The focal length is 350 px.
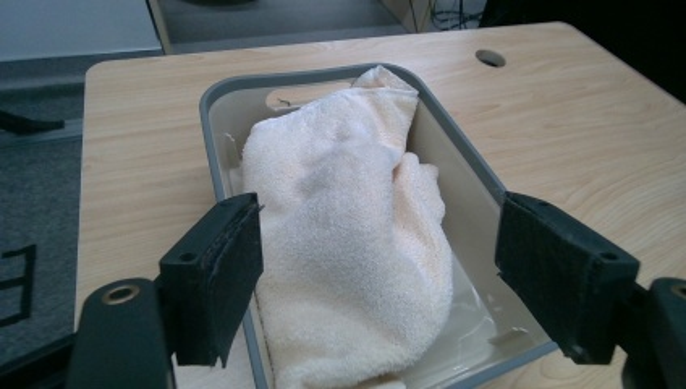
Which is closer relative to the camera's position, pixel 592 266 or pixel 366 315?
pixel 592 266

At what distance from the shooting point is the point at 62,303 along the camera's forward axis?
0.81 metres

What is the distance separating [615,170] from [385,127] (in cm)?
31.6

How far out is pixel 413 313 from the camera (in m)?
0.19

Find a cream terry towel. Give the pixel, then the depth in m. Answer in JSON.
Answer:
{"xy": [348, 243], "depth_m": 0.205}

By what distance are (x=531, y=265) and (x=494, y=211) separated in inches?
7.43

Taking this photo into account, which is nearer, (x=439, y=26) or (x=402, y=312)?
(x=402, y=312)

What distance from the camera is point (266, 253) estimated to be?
240mm

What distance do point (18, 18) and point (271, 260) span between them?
1445 mm

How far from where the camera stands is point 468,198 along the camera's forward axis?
0.932 feet

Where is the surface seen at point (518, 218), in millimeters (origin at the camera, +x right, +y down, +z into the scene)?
(45, 6, 90)

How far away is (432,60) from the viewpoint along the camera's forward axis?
51.6 centimetres

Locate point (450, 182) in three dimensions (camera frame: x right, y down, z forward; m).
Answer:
(0.092, -0.011, 0.300)

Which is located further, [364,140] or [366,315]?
[364,140]

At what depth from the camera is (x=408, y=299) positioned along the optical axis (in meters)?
0.19

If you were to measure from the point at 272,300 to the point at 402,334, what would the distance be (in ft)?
0.29

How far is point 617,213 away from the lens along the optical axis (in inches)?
14.92

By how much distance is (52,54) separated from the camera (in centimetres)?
121.7
